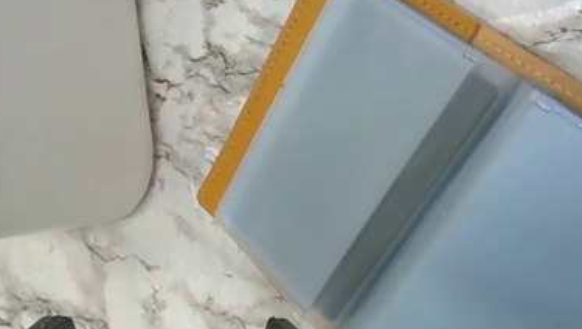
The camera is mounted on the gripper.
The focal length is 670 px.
hey which is further back, the spot at pixel x=13, y=132 or the spot at pixel x=502, y=81
=> spot at pixel x=13, y=132
Of the spot at pixel x=208, y=176 and the spot at pixel x=540, y=258, which lies nearer to the camera?
=> spot at pixel x=540, y=258
Is the camera more than 50 centimeters away from the spot at pixel x=351, y=45? True or false?
=> false
distance the spot at pixel x=208, y=176 and the spot at pixel x=247, y=179
Give it in centimeters. Digits only.
=> 2.5
Seen from the camera, which is farther off, the spot at pixel x=247, y=179 or the spot at pixel x=16, y=300?
=> spot at pixel x=16, y=300
I want to know how far the spot at pixel x=351, y=45 is from the spot at pixel x=540, y=258. Give it in centimeters. Digits only.
=> 7.8
